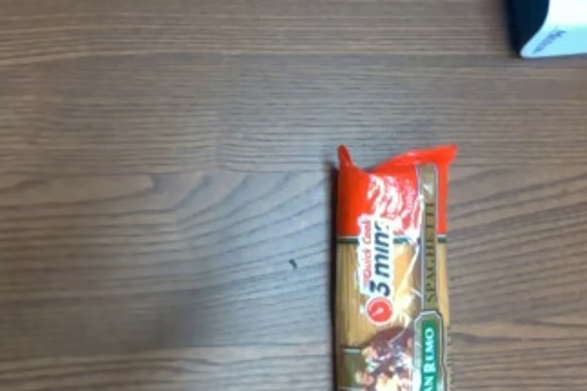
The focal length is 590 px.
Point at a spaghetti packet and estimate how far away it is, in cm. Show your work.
Location: (391, 306)
Edges: (335, 353), (446, 352)
Size in pixels = √((446 - 335)² + (353 - 352)²) = 111 px
Actual size ≈ 7.8 cm
Distance = focal length · actual size / size in pixels = 590 · 7.8 / 111 = 41.5 cm
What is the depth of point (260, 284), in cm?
43.0
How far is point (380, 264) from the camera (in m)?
0.410
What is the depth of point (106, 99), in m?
0.420
